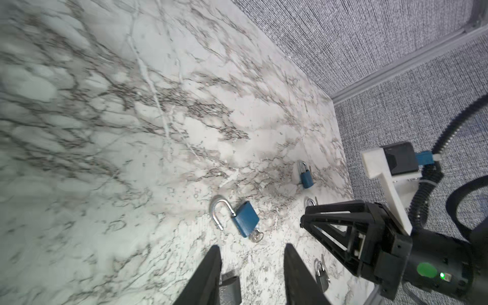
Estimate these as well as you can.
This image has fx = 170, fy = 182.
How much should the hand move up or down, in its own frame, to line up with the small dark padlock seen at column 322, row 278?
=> down by 294 mm
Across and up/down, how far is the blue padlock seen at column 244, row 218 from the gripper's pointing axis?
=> left by 7 mm, down by 103 mm
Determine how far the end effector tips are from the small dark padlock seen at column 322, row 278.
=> approx. 365 mm
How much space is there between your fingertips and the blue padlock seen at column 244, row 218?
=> approx. 164 mm
